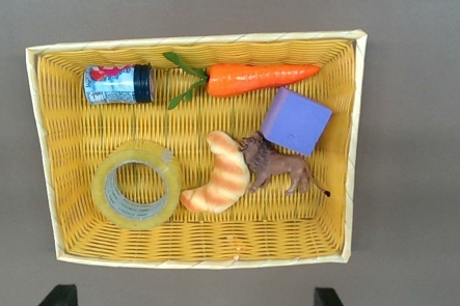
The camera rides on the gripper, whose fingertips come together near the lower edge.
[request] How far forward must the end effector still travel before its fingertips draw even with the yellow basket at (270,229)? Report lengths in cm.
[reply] 39.0
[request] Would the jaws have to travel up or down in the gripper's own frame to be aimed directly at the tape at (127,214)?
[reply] down
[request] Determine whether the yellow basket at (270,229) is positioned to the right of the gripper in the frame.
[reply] yes
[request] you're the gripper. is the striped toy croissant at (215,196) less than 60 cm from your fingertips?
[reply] yes
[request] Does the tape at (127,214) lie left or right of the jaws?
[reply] left
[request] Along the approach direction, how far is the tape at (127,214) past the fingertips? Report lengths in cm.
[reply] 36.4
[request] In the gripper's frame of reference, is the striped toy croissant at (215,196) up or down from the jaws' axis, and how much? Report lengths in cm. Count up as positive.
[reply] -4.4
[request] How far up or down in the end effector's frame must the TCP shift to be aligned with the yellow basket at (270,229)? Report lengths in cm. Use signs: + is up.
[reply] -9.7
